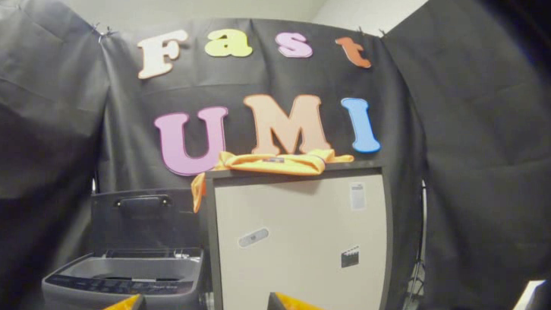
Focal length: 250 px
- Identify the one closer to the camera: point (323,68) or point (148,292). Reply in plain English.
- Looking at point (323,68) and point (148,292), what sits nearer the lens is point (148,292).
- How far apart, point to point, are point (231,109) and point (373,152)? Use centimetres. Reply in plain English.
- distance from point (231,109) to point (373,152) is roughly 64.5 centimetres
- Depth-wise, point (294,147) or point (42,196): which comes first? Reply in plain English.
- Between point (294,147) and point (42,196), the one closer to the camera is point (42,196).
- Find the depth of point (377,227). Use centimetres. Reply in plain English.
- The distance from the camera to point (377,227) is 45.5 centimetres.
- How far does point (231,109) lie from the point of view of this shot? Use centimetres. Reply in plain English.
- The image puts point (231,109) at a depth of 97.9 centimetres.
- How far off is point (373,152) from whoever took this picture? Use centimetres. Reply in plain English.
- Relative to the camera, point (373,152) sits at a depth of 106.3 centimetres.
